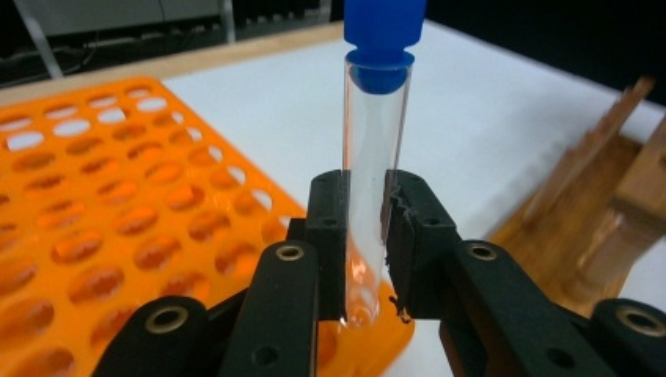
| farther item, the blue cap at pixel (x=382, y=29) vs the spot at pixel (x=106, y=261) | The spot at pixel (x=106, y=261) |
| estimated depth of the spot at pixel (x=420, y=280) | 3.2 inches |
| depth to the spot at pixel (x=399, y=85) | 2.4 inches |
| the spot at pixel (x=79, y=200)/the spot at pixel (x=432, y=170) farther from lens | The spot at pixel (x=432, y=170) |
| farther from viewpoint the spot at pixel (x=269, y=30) vs the spot at pixel (x=36, y=73) | The spot at pixel (x=269, y=30) |
| measured distance the spot at pixel (x=269, y=30) to the blue cap at pixel (x=382, y=29) | 95.7 inches |
